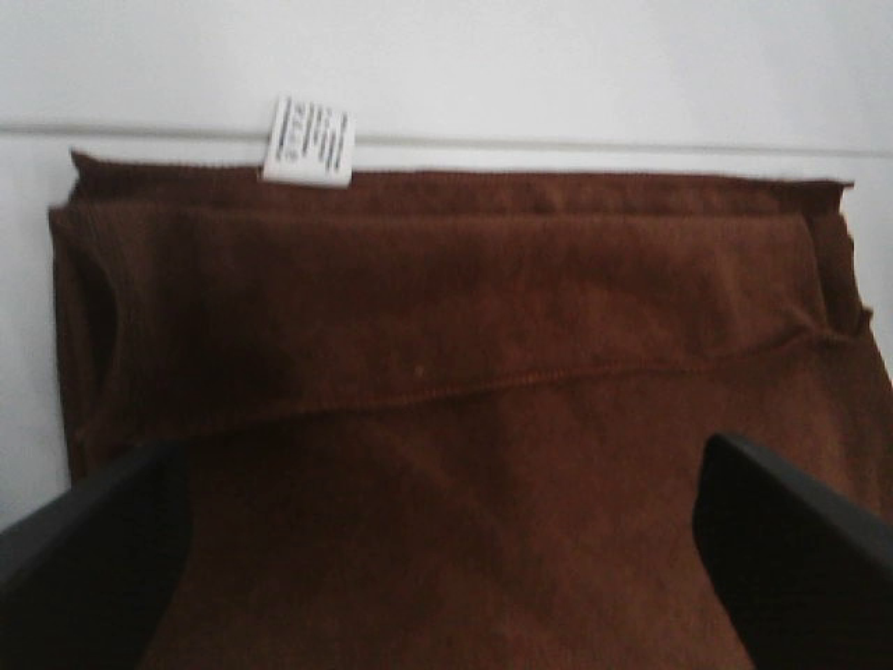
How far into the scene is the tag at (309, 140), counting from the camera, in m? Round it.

0.22

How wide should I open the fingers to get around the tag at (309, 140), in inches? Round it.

1

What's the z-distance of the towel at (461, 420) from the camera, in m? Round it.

0.22

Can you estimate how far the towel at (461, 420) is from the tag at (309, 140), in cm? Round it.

10

